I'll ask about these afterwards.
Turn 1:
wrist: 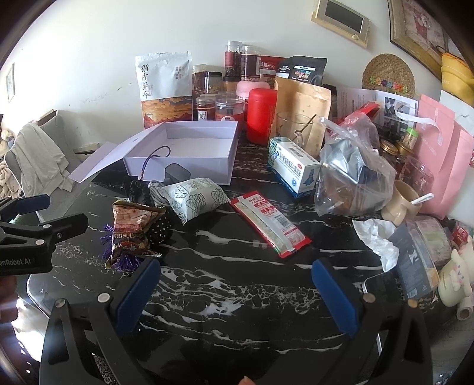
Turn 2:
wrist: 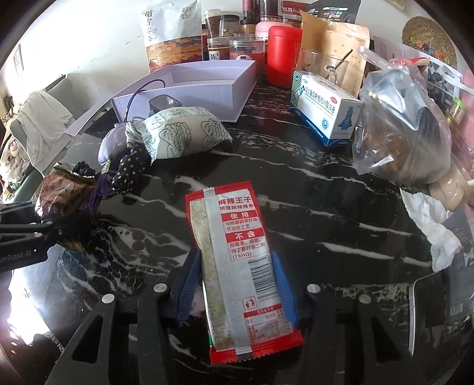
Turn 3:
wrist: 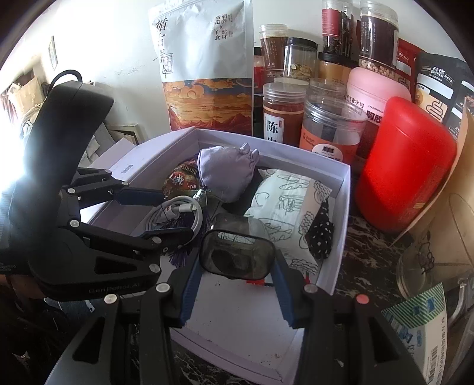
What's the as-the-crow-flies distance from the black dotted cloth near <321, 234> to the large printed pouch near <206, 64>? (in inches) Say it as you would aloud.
ten inches

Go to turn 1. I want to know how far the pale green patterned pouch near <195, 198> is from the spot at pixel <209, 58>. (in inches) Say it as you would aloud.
twenty-three inches

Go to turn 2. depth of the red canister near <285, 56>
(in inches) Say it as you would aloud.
eleven inches

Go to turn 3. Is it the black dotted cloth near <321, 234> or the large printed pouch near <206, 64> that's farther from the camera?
the large printed pouch

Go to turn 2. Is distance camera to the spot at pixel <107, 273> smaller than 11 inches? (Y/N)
Y

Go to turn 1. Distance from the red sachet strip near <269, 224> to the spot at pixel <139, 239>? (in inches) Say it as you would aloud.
seven inches

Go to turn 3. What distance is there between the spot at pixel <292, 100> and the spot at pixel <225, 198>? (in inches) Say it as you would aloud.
six inches

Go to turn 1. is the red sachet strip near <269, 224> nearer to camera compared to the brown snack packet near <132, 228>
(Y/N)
N

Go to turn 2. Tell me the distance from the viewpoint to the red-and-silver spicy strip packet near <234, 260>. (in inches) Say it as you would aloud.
five inches

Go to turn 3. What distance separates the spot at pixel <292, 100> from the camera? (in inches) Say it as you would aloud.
eight inches

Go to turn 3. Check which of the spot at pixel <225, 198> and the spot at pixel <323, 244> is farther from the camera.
the spot at pixel <225, 198>

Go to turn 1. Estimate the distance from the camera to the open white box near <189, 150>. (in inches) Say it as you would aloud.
eighteen inches

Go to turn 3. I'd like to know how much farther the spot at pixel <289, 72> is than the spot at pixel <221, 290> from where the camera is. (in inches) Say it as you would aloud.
three inches

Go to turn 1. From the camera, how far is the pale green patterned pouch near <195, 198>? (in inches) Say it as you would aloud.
ten inches

